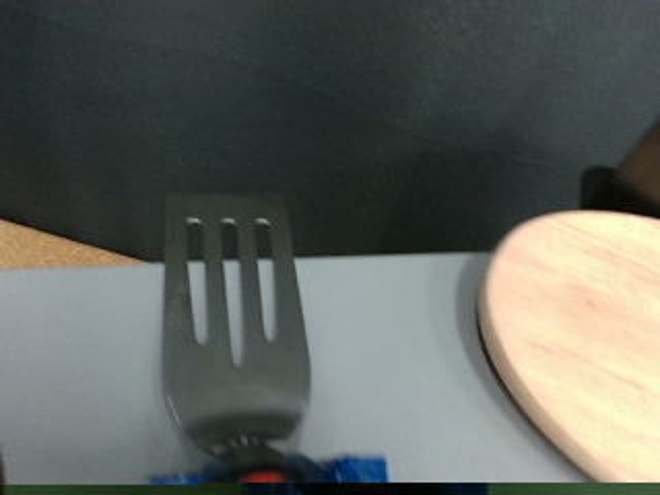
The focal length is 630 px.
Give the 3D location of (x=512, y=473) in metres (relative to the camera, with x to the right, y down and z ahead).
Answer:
(0.051, 0.067, 0.188)

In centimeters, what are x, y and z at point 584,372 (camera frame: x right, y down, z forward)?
(7.5, 3.9, 19.7)

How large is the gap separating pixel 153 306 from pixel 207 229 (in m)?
0.034

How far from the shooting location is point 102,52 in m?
0.353

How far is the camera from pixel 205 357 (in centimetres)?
18.6

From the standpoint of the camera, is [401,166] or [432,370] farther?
[401,166]

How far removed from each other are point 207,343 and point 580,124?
242mm

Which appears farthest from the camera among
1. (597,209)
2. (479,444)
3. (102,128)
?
(102,128)

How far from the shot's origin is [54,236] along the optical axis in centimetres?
49.3

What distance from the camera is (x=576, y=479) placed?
19.0 cm

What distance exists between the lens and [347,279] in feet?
0.708

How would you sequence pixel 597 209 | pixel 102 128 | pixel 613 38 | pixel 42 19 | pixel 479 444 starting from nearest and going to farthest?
pixel 479 444 → pixel 597 209 → pixel 613 38 → pixel 42 19 → pixel 102 128

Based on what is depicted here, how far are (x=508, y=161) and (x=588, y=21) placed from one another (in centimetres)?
9.2

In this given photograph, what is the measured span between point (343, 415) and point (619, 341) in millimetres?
95

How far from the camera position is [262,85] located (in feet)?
1.168

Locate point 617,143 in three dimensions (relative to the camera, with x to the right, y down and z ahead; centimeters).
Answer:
(15.0, -5.6, 34.4)

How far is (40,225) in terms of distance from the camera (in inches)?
19.11

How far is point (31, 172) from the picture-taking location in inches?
17.16

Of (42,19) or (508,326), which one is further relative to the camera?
(42,19)

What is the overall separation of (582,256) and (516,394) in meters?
0.063

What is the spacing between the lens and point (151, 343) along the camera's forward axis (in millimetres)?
186

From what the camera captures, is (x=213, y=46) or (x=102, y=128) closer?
(x=213, y=46)

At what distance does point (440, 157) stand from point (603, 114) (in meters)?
0.088
